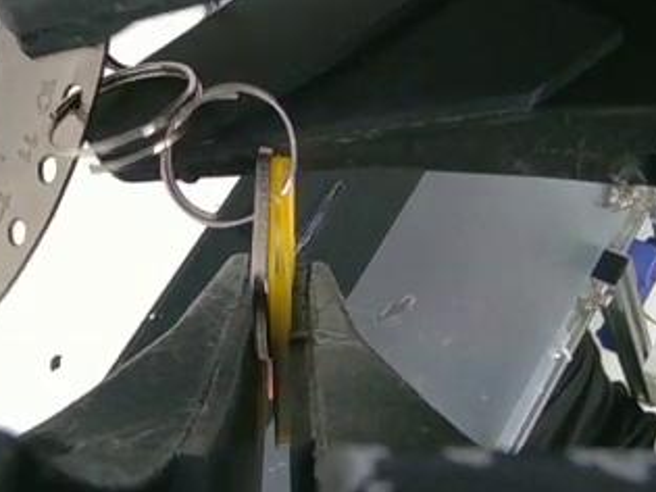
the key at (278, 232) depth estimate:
11.9 centimetres.
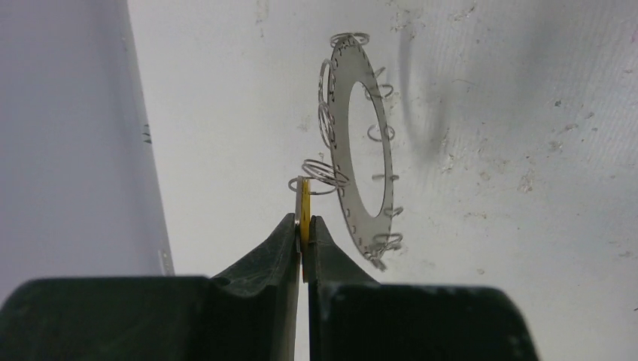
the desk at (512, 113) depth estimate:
25.8 centimetres.
